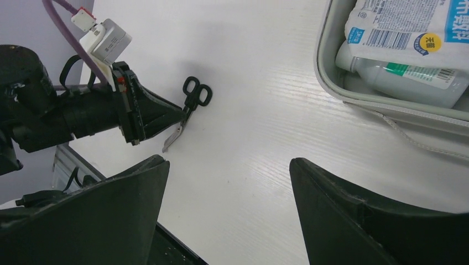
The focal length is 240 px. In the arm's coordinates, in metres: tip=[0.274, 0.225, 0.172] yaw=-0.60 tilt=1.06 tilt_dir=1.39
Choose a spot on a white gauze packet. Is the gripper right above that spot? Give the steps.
White gauze packet: pixel (411, 32)
Going straight down, the gripper lands at: (309, 152)
Gap right in the image ≈ 0.098 m
Gap up in the image ≈ 0.097 m
Image right, in the arm's axes = (cos(yaw), sin(yaw)) = (cos(-0.60), sin(-0.60)) = (0.825, -0.565)
Image up, in the arm's axes = (-sin(yaw), cos(yaw)) = (0.565, 0.825)
Move = gap right · image right + gap up · image up = 0.098 · (0.825, -0.565) + 0.097 · (0.565, 0.825) = (0.136, 0.025) m
New position = tip + move = (0.274, 0.225) + (0.136, 0.025) = (0.410, 0.250) m
Length of the move = √(0.136² + 0.025²) = 0.138 m
Lined up (within 0.02 m)? 0.138 ≥ 0.02, so no
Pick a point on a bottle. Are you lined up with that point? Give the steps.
Bottle: pixel (433, 86)
Going straight down, the gripper lands at: (309, 152)
Gap right in the image ≈ 0.111 m
Gap up in the image ≈ 0.055 m
Image right, in the arm's axes = (cos(yaw), sin(yaw)) = (cos(-0.60), sin(-0.60)) = (0.825, -0.565)
Image up, in the arm's axes = (-sin(yaw), cos(yaw)) = (0.565, 0.825)
Move = gap right · image right + gap up · image up = 0.111 · (0.825, -0.565) + 0.055 · (0.565, 0.825) = (0.123, -0.017) m
New position = tip + move = (0.274, 0.225) + (0.123, -0.017) = (0.397, 0.208) m
Length of the move = √(0.123² + (-0.017)²) = 0.124 m
Lined up (within 0.02 m)? 0.124 ≥ 0.02, so no
